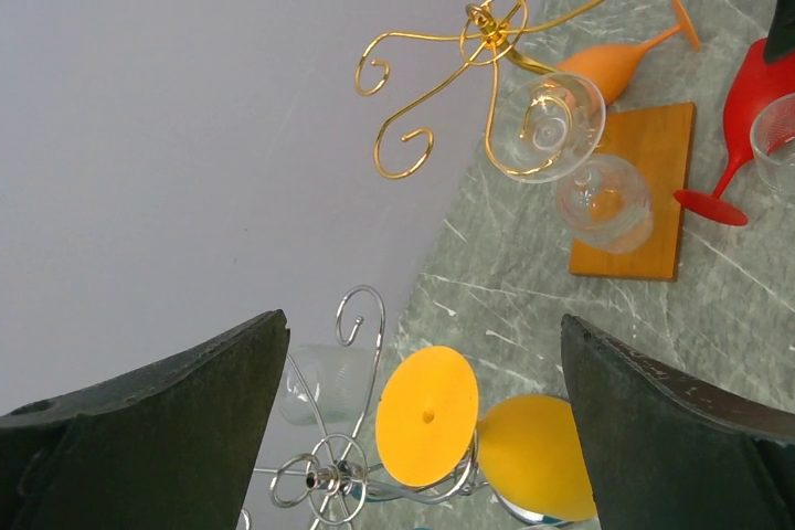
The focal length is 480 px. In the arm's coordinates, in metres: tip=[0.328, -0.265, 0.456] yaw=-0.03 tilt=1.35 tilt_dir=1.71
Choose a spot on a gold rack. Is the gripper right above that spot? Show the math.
Gold rack: at (498, 38)
Going straight down, the gripper lands at: (698, 427)
Offset right in the picture ≈ -0.027 m
Offset up in the picture ≈ 0.247 m
Picture right, in the arm's axes = (cos(yaw), sin(yaw)) = (cos(-0.03), sin(-0.03)) = (1.000, -0.030)
Picture up, in the arm's axes = (-sin(yaw), cos(yaw)) = (0.030, 1.000)
Move = offset right · picture right + offset up · picture up = -0.027 · (1.000, -0.030) + 0.247 · (0.030, 1.000) = (-0.020, 0.248) m
Target = tip + move = (0.328, -0.265) + (-0.020, 0.248) = (0.308, -0.017) m
Length of the move = √((-0.020)² + 0.248²) = 0.249 m
Lined up (within 0.02 m)? 0.249 ≥ 0.02, so no
